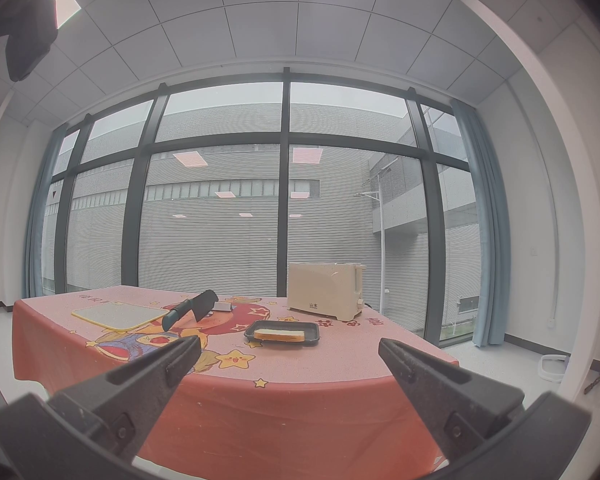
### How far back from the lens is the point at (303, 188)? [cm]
About 159.6 cm.

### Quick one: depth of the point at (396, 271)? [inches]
The point at (396, 271) sits about 62.0 in away.

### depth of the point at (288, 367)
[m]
Around 0.258 m.

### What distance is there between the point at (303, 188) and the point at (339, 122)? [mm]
784 mm or so.

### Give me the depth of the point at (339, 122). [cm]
The depth is 164.5 cm.

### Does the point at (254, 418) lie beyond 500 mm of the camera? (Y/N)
N

